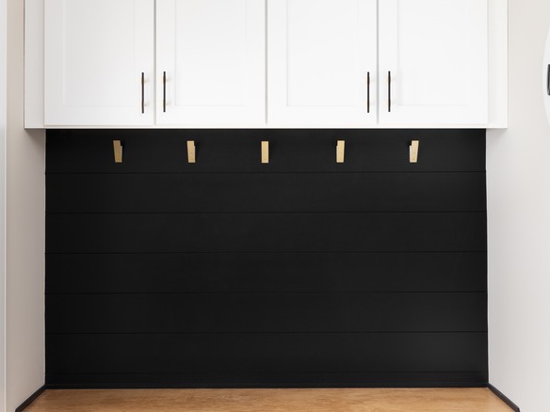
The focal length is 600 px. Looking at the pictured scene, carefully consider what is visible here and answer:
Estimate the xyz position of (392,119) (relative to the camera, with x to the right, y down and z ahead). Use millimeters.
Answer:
(532, -391, 2758)

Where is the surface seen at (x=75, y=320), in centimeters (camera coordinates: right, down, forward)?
(-100, 58, 301)

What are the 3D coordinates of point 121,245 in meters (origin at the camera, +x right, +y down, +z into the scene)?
(-0.77, 0.20, 3.03)

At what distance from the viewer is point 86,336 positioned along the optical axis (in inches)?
119

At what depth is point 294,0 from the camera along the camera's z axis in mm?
2746

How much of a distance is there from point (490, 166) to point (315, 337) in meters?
1.21

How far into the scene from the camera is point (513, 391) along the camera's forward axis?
2.75 m

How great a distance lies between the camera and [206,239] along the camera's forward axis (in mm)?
3042

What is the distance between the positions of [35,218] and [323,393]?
1628mm

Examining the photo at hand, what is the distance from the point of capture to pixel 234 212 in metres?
3.05

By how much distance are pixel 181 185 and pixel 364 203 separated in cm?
93

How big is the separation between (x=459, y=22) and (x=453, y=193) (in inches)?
33.0

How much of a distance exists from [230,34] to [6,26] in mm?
947

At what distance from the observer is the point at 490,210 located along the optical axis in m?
3.03

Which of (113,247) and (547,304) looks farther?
(113,247)

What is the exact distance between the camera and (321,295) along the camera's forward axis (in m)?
3.06

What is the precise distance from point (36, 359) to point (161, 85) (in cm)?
145

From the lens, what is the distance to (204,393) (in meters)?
2.94

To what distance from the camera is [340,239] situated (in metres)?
3.07

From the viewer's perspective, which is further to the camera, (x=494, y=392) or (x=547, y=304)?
(x=494, y=392)
